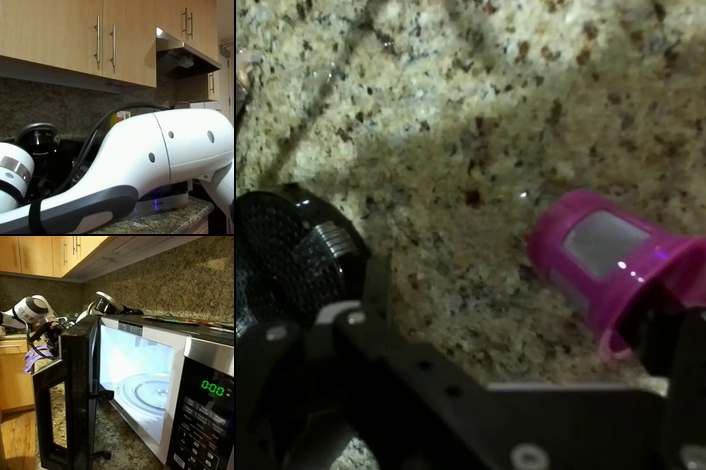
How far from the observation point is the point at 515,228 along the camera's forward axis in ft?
0.71

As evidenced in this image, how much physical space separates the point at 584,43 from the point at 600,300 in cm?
9.6

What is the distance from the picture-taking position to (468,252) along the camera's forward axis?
0.762ft

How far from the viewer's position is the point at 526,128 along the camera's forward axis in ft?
0.66

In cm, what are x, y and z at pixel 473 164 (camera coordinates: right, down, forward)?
(0.1, -3.2, 21.8)

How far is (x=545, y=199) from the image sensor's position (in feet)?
0.67

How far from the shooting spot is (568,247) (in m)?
0.16

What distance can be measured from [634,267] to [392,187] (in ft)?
0.46

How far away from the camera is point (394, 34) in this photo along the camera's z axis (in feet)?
0.73

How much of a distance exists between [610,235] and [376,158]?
0.14m

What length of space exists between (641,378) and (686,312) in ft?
0.27

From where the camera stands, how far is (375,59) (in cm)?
23.1

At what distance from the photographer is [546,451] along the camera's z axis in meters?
0.07

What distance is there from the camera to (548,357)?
8.85 inches

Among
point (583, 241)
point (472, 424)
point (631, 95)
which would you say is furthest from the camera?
point (631, 95)

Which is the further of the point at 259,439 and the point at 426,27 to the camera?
the point at 426,27

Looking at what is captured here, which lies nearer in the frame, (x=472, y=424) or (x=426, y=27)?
(x=472, y=424)

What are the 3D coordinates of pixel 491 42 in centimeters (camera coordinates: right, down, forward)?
(0.8, -7.9, 19.9)

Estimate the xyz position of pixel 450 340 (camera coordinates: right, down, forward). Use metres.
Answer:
(-0.011, 0.056, 0.253)

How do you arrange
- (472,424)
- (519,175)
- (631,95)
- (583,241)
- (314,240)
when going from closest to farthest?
(472,424), (583,241), (631,95), (519,175), (314,240)

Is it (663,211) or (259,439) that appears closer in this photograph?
(259,439)

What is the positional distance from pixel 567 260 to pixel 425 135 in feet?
0.34

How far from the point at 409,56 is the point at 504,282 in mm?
114
